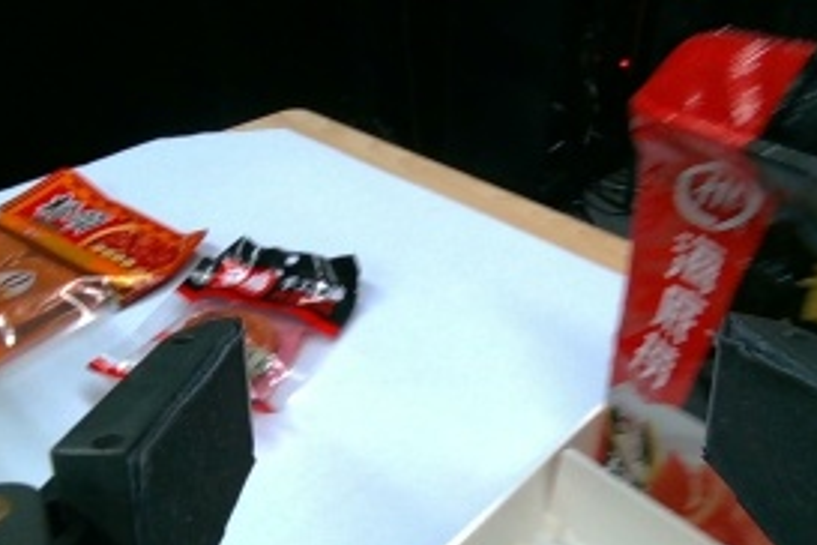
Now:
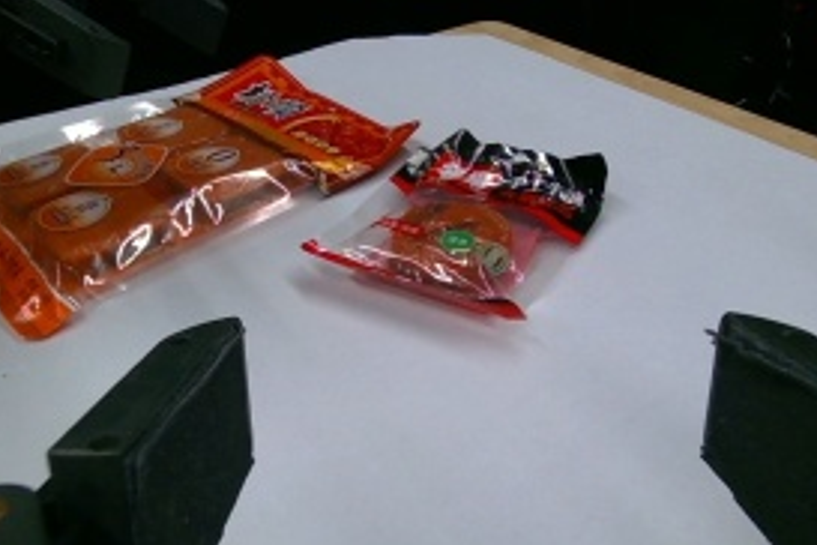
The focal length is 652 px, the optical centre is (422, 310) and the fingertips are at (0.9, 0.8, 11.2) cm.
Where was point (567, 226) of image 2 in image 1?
[326, 321]
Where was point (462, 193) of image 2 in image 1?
[239, 297]
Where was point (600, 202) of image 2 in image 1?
[354, 297]
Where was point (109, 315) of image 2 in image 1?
out of view
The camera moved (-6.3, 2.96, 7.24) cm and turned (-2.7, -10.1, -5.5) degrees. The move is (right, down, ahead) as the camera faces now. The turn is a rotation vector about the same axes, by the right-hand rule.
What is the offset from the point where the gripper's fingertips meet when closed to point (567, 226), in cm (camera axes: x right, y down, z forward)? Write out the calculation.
Match in image 1: (326, 321)
Lens distortion: small
With the camera's turn undone = (326, 321) rotated by (2.7, 10.1, 5.5) degrees = (442, 287)
Parallax in x = 442 − 567 = -125 px
Pixels from centre = 442 − 422 = 20 px
Depth = (focal length × move right − pixels from centre × move ahead) / parallax = (652 × (-6.3) − 20 × 7.24) / (-125) = (-4107.6 − 144.8) / (-125) = -4252.4 / (-125) = 34.0 cm
Right of the camera = (x − centre x) × depth / focal length = (567 − 422) × 34.0 / 652 = 7.6 cm
Down from the camera = (y − centre y) × depth / focal length = (226 − 310) × 34.0 / 652 = -4.4 cm
From the fingertips = (right, down, depth) − fingertips = (7.6, -4.4, 34.0) − (0.9, 0.8, 11.2) = (6.7, -5.2, 22.8) cm
Would the fingertips close on that exact spot? no
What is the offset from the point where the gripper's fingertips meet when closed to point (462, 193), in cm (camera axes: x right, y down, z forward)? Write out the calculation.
Match in image 1: (239, 297)
Lens distortion: small
With the camera's turn undone = (239, 297) rotated by (2.7, 10.1, 5.5) degrees = (361, 256)
Parallax in x = 361 − 462 = -101 px
Pixels from centre = 361 − 422 = -61 px
Depth = (focal length × move right − pixels from centre × move ahead) / parallax = (652 × (-6.3) − (-61) × 7.24) / (-101) = (-4107.6 − (-441.64)) / (-101) = -3665.96 / (-101) = 36.3 cm
Right of the camera = (x − centre x) × depth / focal length = (462 − 422) × 36.3 / 652 = 2.2 cm
Down from the camera = (y − centre y) × depth / focal length = (193 − 310) × 36.3 / 652 = -6.5 cm
From the fingertips = (right, down, depth) − fingertips = (2.2, -6.5, 36.3) − (0.9, 0.8, 11.2) = (1.3, -7.3, 25.1) cm
Would the fingertips close on that exact spot? no
